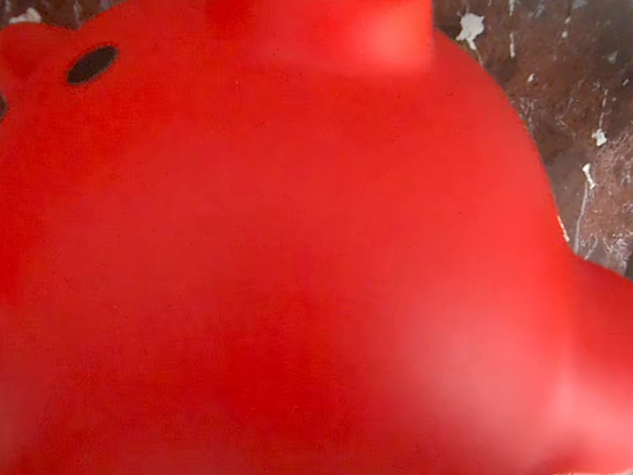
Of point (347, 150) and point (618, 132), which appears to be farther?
point (618, 132)

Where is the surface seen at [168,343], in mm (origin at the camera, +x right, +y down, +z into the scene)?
(-17, 11, 65)

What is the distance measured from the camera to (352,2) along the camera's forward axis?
65mm

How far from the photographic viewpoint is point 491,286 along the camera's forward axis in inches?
2.81

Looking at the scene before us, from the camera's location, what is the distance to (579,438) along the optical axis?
0.267ft

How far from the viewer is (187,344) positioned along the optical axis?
0.065 metres

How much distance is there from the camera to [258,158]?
64mm

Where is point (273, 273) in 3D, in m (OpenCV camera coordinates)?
(-0.005, 0.004, 0.064)

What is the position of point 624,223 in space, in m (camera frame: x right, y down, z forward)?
(0.129, -0.007, 0.260)

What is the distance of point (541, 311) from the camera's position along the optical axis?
7.6cm

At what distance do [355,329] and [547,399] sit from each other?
0.092 ft

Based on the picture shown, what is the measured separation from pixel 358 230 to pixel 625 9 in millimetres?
190

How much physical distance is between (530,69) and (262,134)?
0.159m

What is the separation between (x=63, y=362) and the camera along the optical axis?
0.217 feet

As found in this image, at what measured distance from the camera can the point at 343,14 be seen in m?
0.065

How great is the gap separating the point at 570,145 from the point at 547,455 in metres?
0.167

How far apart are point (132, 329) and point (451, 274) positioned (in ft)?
0.123

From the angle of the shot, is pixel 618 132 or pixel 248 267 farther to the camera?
pixel 618 132

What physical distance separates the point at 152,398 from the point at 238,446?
0.011 m

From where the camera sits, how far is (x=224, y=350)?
0.214 feet

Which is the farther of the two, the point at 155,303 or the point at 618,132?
the point at 618,132
